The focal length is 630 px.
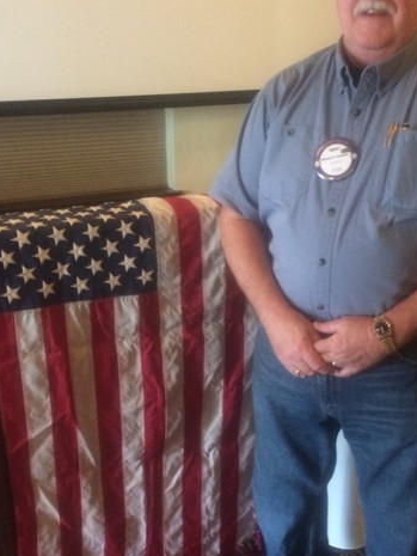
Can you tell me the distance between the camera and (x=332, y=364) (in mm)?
1158

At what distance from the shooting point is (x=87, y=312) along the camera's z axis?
1.29 metres

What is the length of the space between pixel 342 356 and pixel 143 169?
199 centimetres

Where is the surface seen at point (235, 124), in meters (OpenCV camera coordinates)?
(0.13, -0.70, 2.93)

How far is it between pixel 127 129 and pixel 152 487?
179 centimetres

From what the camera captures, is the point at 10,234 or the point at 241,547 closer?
the point at 10,234

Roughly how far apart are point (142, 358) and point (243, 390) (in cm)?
28

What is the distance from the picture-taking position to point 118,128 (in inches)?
111

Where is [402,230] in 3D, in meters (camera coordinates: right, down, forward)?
(0.34, -0.08, 1.11)

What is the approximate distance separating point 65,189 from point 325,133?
185cm

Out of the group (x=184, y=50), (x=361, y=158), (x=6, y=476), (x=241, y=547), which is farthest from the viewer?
(x=184, y=50)

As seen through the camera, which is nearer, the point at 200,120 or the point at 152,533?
the point at 152,533

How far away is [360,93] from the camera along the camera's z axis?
3.79 feet

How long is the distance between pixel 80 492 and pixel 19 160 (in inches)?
66.2

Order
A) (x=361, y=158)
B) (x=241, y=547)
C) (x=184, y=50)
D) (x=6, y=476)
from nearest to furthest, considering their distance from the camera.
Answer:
1. (x=361, y=158)
2. (x=6, y=476)
3. (x=241, y=547)
4. (x=184, y=50)

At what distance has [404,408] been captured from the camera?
117cm

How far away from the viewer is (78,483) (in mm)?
1395

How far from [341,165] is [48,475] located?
2.92ft

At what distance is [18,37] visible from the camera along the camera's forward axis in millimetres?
2360

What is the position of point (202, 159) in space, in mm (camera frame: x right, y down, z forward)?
(-26, -543, 2944)

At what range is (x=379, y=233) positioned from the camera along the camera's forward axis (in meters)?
1.10

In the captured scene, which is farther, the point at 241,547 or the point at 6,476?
the point at 241,547

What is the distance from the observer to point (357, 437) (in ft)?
4.09
